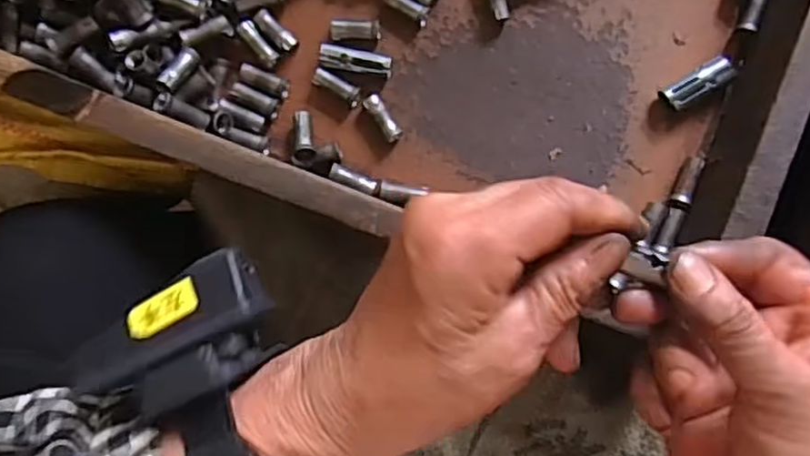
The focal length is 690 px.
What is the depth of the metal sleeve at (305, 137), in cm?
35.0
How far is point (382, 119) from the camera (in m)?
0.35
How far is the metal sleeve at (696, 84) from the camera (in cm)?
35.8
